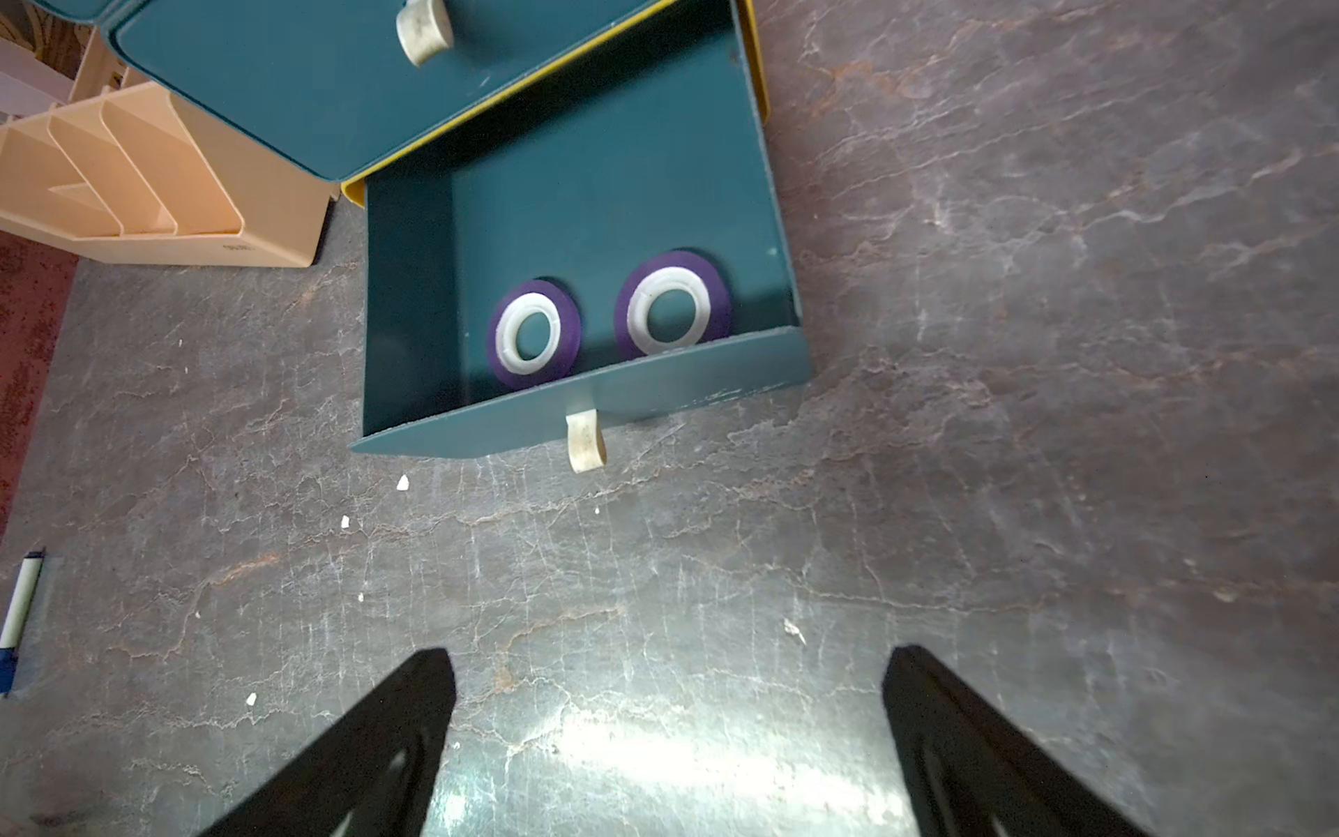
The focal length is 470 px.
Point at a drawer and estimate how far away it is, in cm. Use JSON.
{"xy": [607, 169], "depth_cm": 24.5}
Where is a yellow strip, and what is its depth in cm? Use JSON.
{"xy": [356, 190], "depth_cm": 21.8}
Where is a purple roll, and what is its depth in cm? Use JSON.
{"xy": [537, 298], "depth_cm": 24.2}
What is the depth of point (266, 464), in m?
0.317
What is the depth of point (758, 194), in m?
0.213
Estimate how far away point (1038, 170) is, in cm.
17.8
